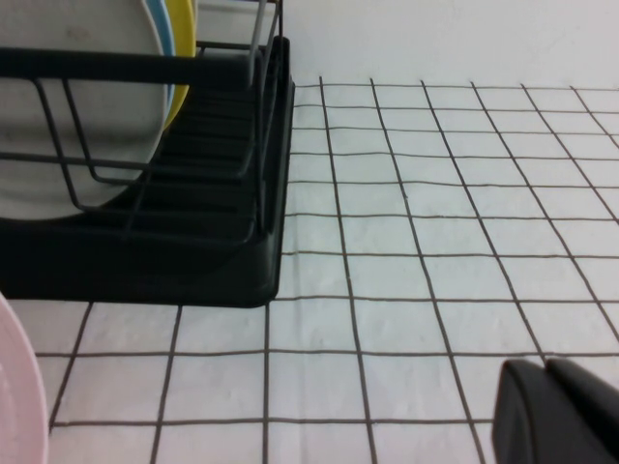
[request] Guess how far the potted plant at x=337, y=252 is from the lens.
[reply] I don't see the potted plant anywhere in the frame.
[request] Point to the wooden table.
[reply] I can't spot any wooden table.
